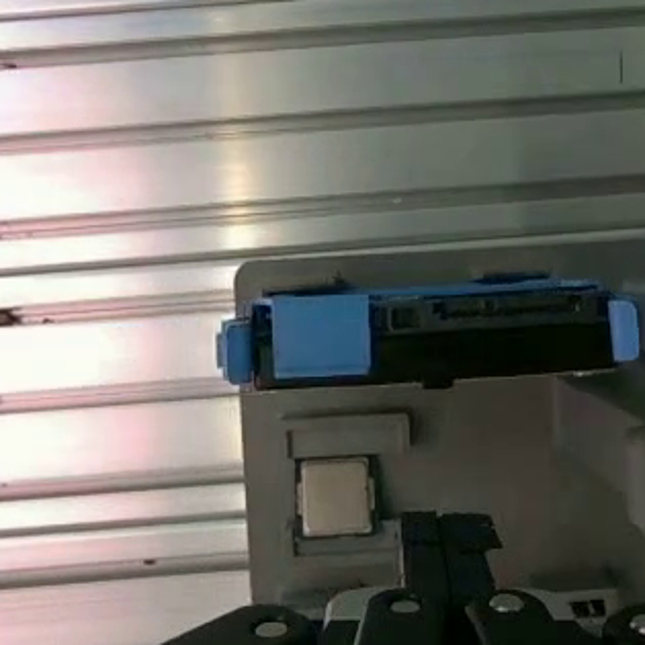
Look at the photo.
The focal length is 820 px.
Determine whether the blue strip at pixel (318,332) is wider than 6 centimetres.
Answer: no
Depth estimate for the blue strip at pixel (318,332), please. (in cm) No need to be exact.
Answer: 22 centimetres
